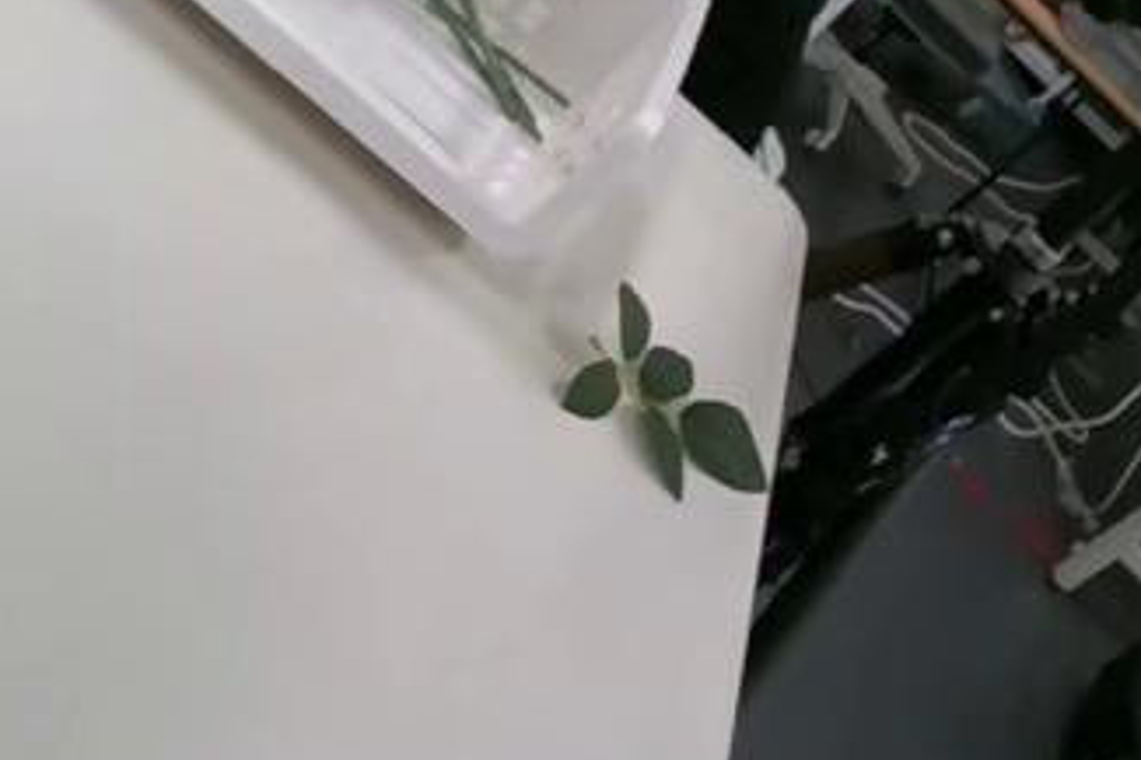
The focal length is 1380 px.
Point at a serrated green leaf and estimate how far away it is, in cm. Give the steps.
Location: (719, 443)
Edges: (703, 403), (737, 487)
Span in the image = √((737 - 703)² + (487 - 403)²) = 91 px
Actual span ≈ 5.0 cm
Distance from the camera = focal length · actual span / span in the image = 1380 · 5.0 / 91 = 75.8 cm
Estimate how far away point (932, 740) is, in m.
2.089
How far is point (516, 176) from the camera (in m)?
0.810
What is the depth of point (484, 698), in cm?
53.2
